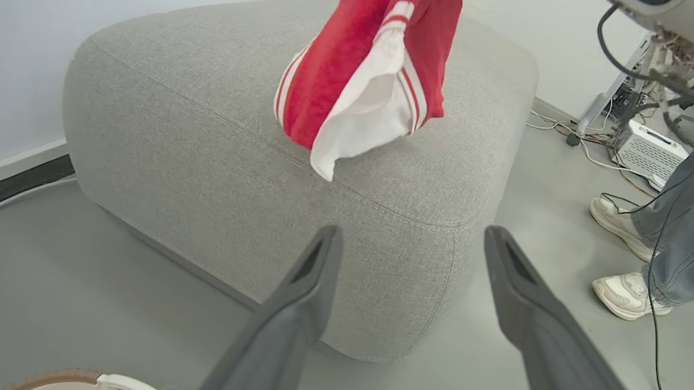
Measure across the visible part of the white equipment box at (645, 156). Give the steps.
Actual span ≈ 15.2 cm
Opposite edges: (636, 170), (660, 134)
Span in pixels = sqrt((660 - 636)^2 + (170 - 134)^2) = 43 px
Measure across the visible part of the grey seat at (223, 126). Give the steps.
Actual span ≈ 49.0 cm
Opposite edges: (67, 76), (494, 215)
Span in pixels = sqrt((494 - 67)^2 + (215 - 76)^2) = 449 px
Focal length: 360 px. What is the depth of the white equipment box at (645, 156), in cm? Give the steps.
Depth = focal length * actual span / span in pixels = 360 * 15.2 / 43 = 127.3 cm
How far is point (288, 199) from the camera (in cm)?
33.4
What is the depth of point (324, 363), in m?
0.493
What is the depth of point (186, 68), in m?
0.357
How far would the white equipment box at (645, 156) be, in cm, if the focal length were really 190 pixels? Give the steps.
Depth = focal length * actual span / span in pixels = 190 * 15.2 / 43 = 67.2 cm
